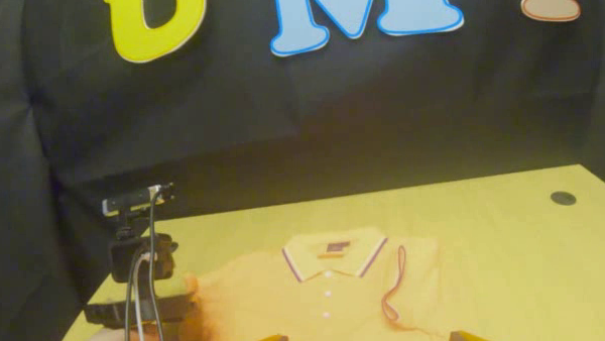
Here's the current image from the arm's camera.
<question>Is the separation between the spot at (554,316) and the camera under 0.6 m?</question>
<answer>yes</answer>
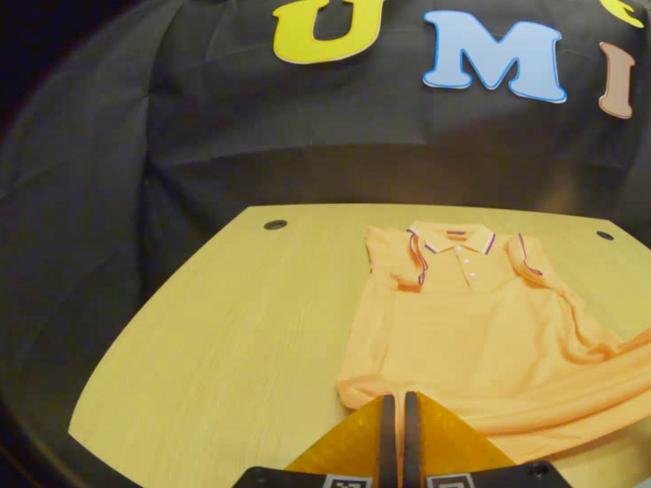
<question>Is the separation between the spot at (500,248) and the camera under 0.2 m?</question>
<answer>no</answer>
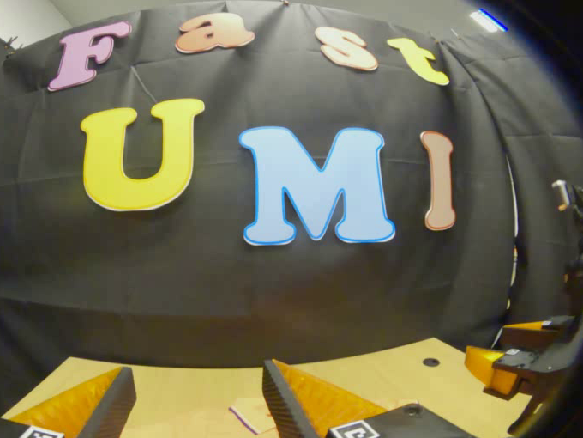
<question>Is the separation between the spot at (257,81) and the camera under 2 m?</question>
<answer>yes</answer>
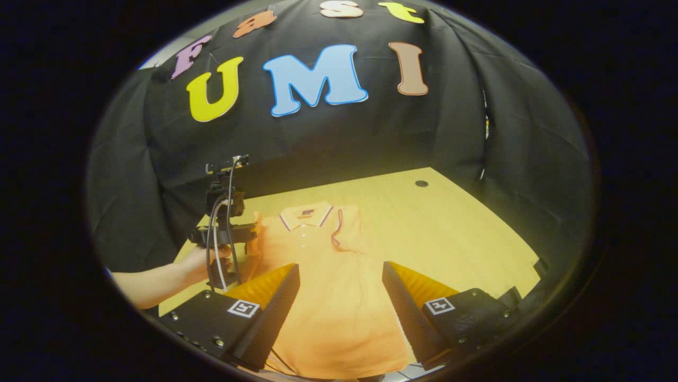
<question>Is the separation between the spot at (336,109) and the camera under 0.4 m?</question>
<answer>no</answer>
